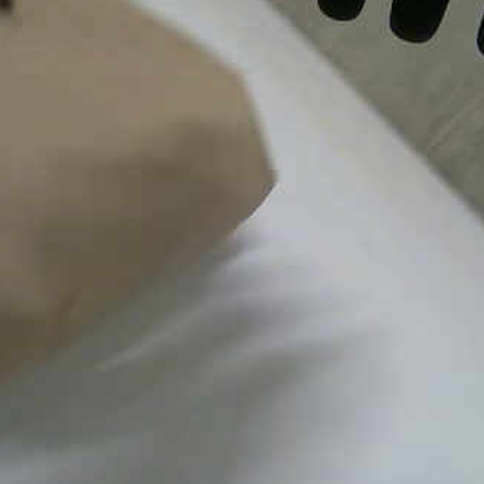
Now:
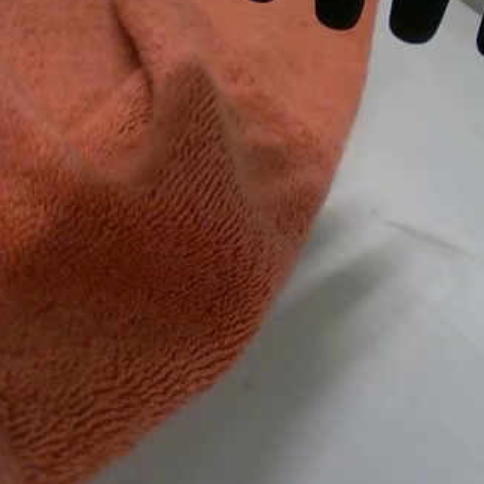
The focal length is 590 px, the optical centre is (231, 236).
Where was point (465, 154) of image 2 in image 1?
[327, 411]
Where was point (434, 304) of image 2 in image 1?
out of view
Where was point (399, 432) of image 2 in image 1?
out of view
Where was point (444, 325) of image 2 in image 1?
out of view
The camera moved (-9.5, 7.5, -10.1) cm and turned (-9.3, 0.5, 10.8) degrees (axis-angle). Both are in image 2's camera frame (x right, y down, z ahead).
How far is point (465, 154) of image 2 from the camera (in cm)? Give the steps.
Match in image 1: (327, 411)
Lens distortion: small
With the camera's turn undone = (327, 411) rotated by (9.3, -0.5, -10.8) degrees = (340, 291)
Parallax in y = 291 - 154 = 137 px
Pixels from centre = 291 - 236 = 55 px
Depth = (focal length · move down - pixels from centre · move ahead) / parallax = (590 · 7.5 - 55 · (-10.1)) / 137 = (4425 - (-555.5)) / 137 = 4980.5 / 137 = 36.4 cm
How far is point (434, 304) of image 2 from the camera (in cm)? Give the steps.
Match in image 1: out of view, so can't triangulate
Depth by eye ≈ 23.6 cm
